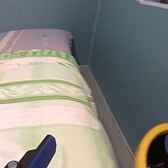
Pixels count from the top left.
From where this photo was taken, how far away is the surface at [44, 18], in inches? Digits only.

54.2

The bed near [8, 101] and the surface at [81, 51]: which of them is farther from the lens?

surface at [81, 51]

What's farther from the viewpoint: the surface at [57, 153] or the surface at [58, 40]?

surface at [58, 40]

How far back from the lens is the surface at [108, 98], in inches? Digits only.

45.8

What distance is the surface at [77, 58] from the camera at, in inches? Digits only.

67.9

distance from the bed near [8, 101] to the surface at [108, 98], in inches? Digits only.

35.5

